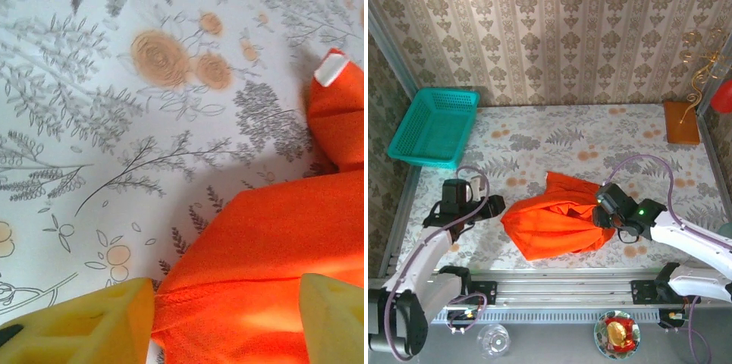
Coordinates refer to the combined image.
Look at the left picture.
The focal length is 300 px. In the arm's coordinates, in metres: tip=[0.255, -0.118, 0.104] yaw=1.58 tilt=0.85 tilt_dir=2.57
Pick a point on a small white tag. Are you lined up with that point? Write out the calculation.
Small white tag: at (331, 68)
Spot straight below the gripper: (141, 273)
Offset right in the picture ≈ 0.132 m
Offset up in the picture ≈ 0.154 m
Picture right, in the arm's axes = (cos(yaw), sin(yaw)) = (cos(1.58), sin(1.58)) = (-0.009, 1.000)
Picture up, in the arm's axes = (-sin(yaw), cos(yaw)) = (-1.000, -0.009)
Move = offset right × picture right + offset up × picture up = 0.132 × (-0.009, 1.000) + 0.154 × (-1.000, -0.009) = (-0.155, 0.131) m
New position = tip + move = (0.255, -0.118) + (-0.155, 0.131) = (0.100, 0.013) m
Length of the move = √((-0.155)² + 0.131²) = 0.203 m
Lined up (within 0.02 m)? 0.203 ≥ 0.02, so no
